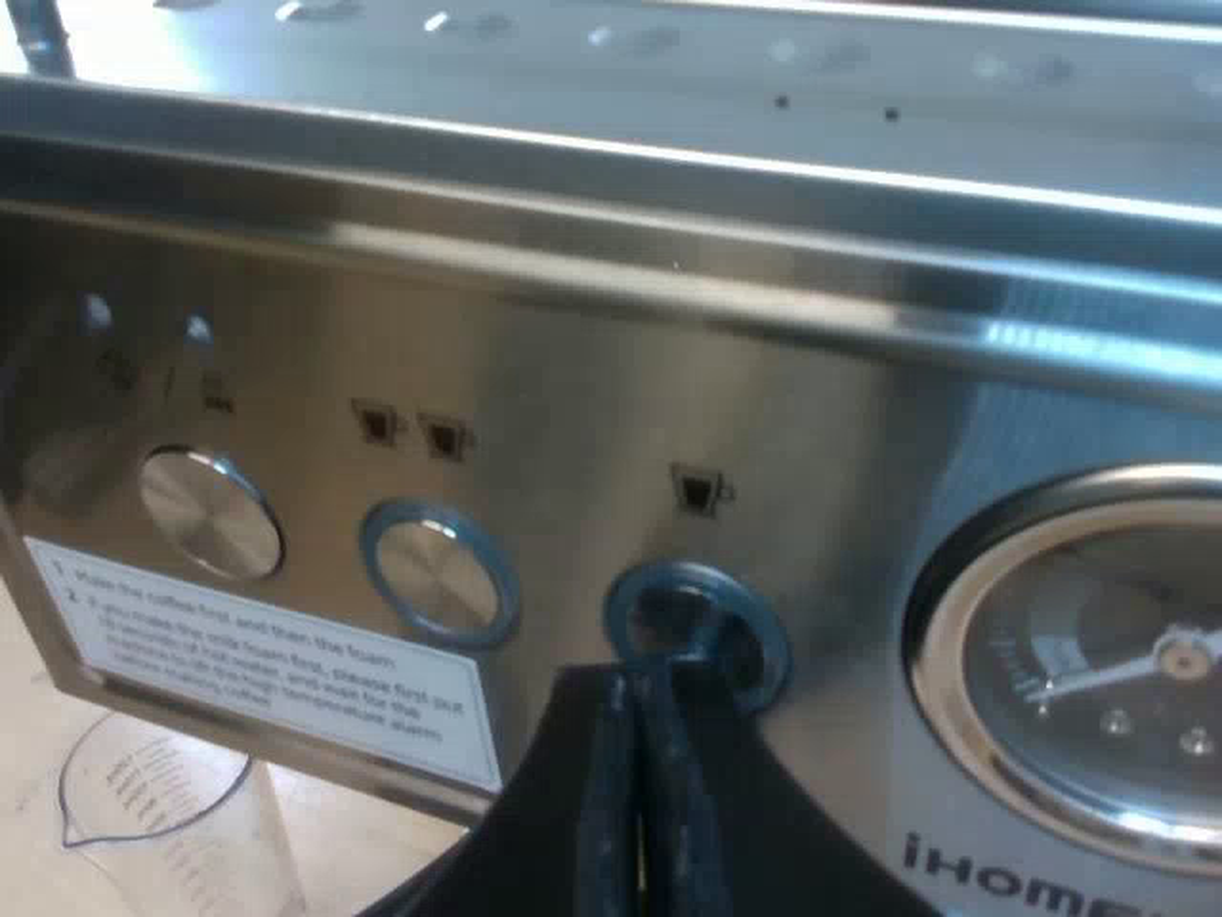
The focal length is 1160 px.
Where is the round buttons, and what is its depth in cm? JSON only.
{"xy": [210, 512], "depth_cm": 13.8}
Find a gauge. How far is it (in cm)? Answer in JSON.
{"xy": [1117, 669], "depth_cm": 10.6}
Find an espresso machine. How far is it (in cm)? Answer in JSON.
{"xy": [764, 440], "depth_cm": 10.4}
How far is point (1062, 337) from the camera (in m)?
0.089
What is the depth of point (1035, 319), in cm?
8.9
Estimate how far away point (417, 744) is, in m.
0.152
